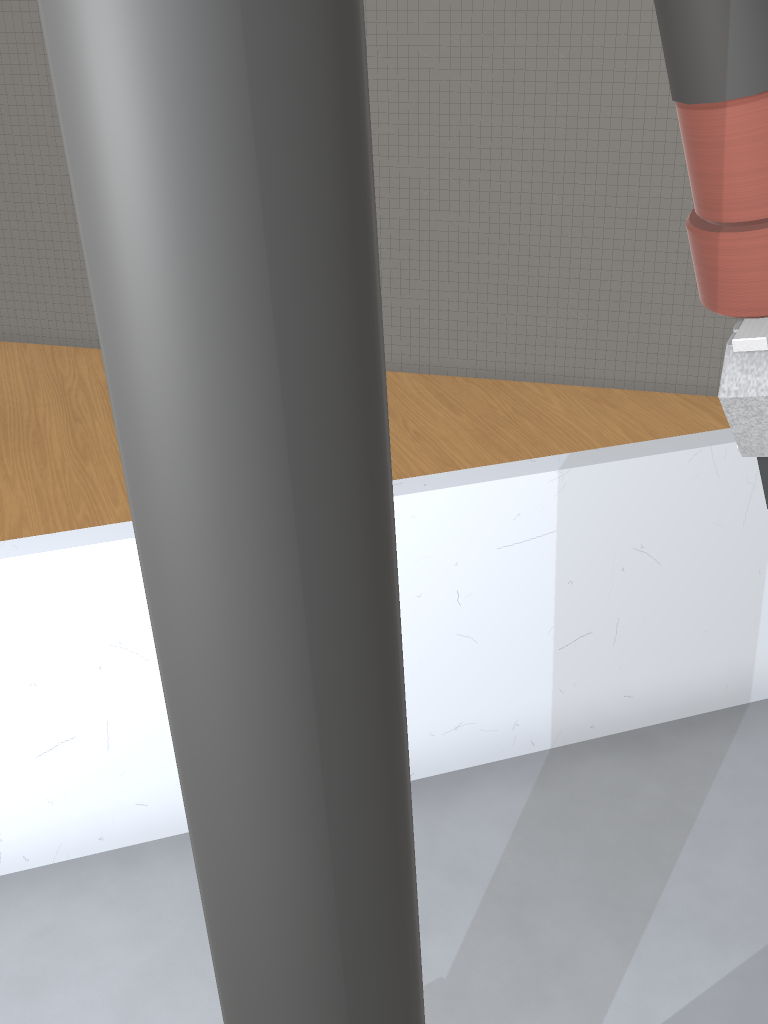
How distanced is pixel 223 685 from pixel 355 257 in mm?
97

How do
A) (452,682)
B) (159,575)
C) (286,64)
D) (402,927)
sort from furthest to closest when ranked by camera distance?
(452,682), (402,927), (159,575), (286,64)

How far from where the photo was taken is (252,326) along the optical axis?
21.9cm

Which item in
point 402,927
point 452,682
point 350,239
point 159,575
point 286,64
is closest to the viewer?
point 286,64

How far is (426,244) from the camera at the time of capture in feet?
11.033

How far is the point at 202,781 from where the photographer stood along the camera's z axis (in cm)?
28.1

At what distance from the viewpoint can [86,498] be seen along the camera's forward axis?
279.3 cm

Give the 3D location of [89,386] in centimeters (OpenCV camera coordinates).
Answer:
(-86.4, -36.8, 348.6)

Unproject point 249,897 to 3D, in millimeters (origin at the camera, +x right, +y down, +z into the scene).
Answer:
(-33, 95, 292)

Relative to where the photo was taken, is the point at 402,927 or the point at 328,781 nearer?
the point at 328,781

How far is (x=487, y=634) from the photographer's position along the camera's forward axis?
70.2 centimetres

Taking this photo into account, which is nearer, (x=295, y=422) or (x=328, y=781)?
(x=295, y=422)

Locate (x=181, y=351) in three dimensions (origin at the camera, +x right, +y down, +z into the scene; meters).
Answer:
(-0.038, -0.030, 0.222)

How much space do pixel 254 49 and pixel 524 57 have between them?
10.195 ft

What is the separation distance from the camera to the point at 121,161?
20.8 centimetres

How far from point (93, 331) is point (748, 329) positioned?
3.503 m

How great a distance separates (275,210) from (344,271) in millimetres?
20

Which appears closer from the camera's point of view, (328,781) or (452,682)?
(328,781)

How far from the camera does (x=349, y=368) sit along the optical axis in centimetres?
23.4

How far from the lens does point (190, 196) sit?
0.679 ft

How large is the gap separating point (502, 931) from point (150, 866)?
0.655ft

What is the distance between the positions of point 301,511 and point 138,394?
0.040 m

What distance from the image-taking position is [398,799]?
29.6 cm
